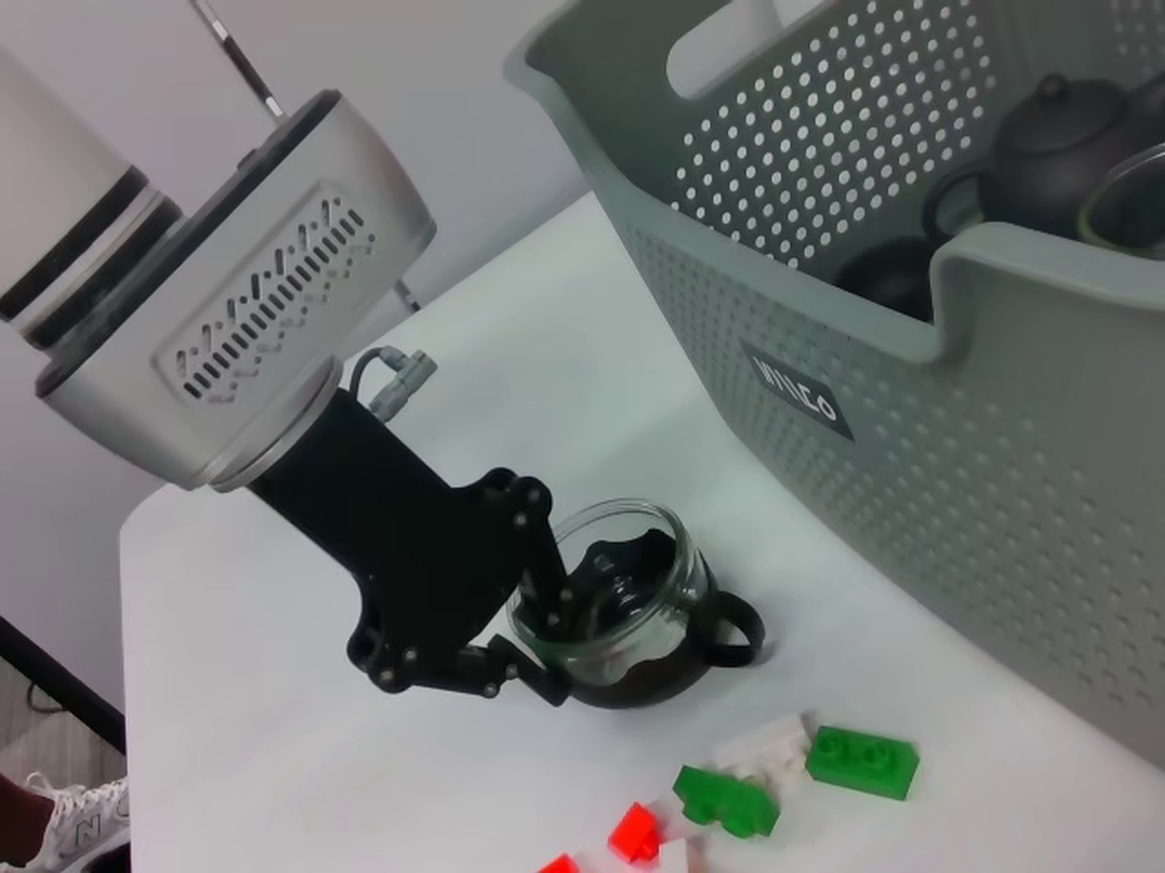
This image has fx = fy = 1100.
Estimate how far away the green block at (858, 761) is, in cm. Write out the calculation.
Actual span ≈ 3.2 cm
Endpoints: (811, 751), (912, 773)
Span in the image = √((912 − 811)² + (773 − 751)²) = 103 px
Depth = focal length × actual span ÷ span in the image = 1100 × 3.2 ÷ 103 = 34.2 cm
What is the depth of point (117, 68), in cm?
66.3
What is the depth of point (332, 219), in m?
0.27
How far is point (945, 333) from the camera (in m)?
0.22
